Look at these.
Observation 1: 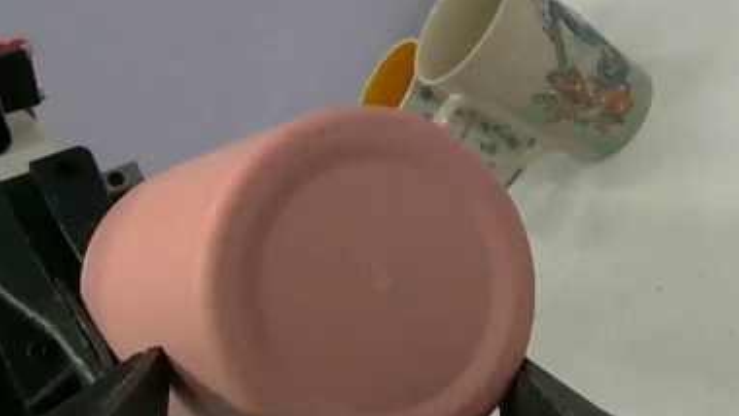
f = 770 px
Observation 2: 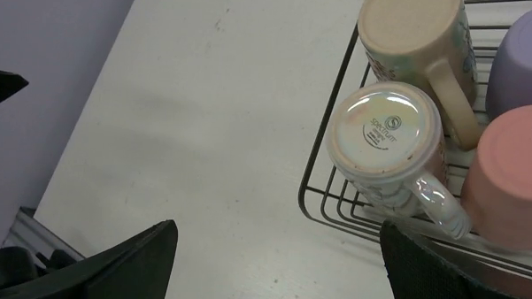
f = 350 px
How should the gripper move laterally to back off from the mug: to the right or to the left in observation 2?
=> Left
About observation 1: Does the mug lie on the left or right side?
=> Right
